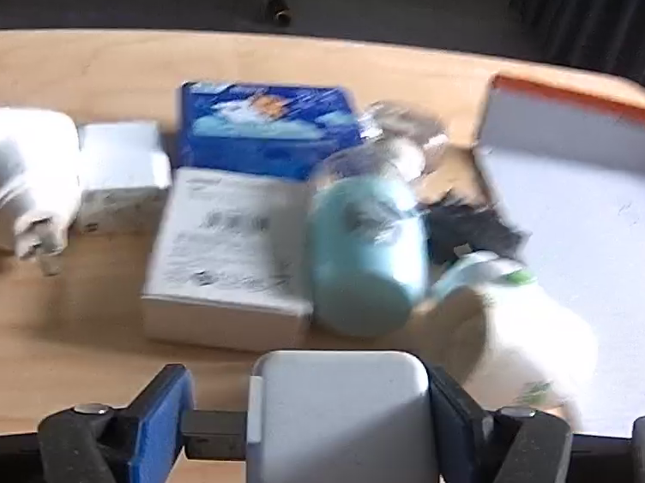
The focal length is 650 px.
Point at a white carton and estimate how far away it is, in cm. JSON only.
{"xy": [226, 270], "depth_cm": 23.3}
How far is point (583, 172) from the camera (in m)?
0.37
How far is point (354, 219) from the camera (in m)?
0.24
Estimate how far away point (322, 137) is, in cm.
29.6
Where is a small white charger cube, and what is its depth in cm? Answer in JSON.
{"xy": [340, 428], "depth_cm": 12.3}
